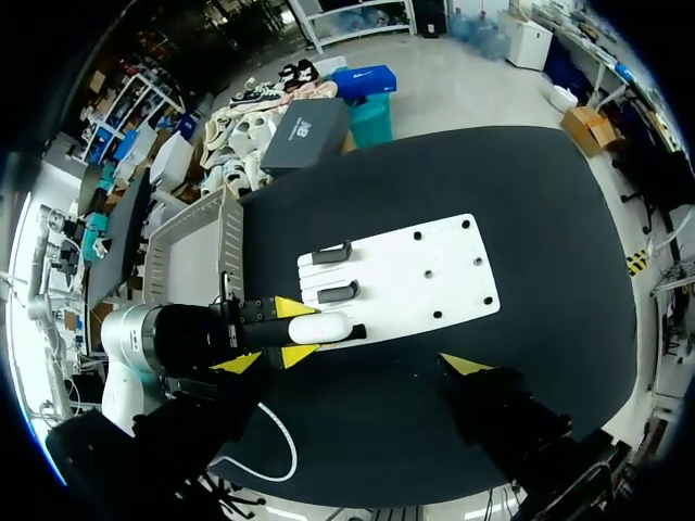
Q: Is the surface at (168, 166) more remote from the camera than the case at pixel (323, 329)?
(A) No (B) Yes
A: (B)
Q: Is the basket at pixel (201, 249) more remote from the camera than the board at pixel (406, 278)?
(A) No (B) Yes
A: (B)
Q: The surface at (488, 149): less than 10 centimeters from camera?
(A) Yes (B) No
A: (B)
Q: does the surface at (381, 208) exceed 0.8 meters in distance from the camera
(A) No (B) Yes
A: (A)
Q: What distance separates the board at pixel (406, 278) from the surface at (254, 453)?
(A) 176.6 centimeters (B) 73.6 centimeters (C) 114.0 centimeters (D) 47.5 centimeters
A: (D)
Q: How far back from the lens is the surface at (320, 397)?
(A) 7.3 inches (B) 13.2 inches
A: (B)
